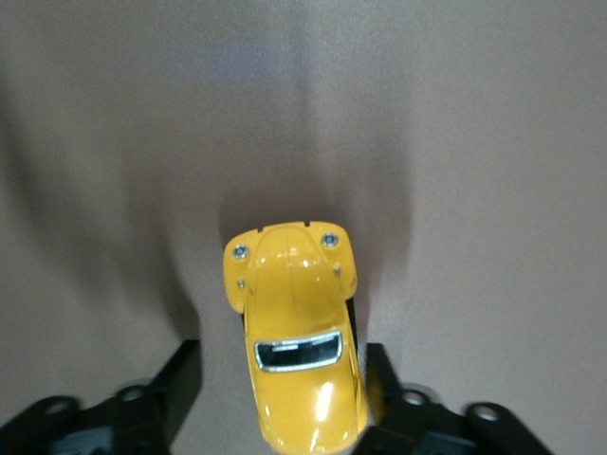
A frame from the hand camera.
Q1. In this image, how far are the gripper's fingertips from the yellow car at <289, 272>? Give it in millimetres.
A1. Distance is 65 millimetres.

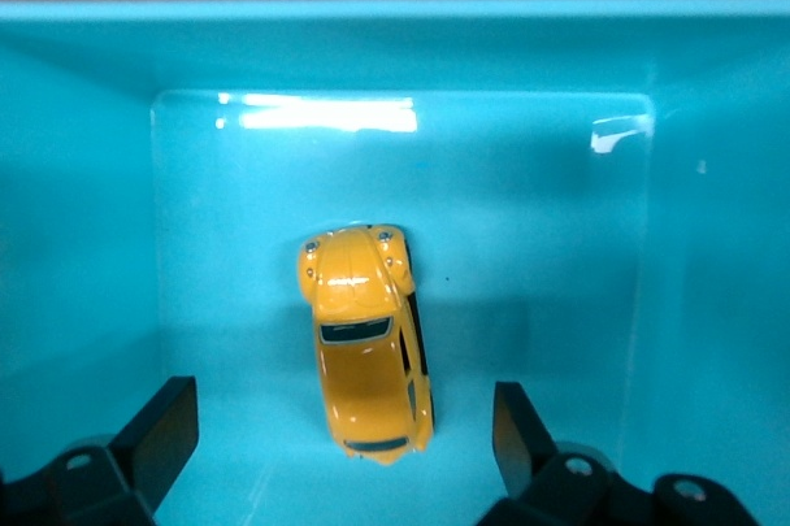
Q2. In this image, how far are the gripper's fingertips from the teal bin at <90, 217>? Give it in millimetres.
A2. Distance is 124 millimetres.

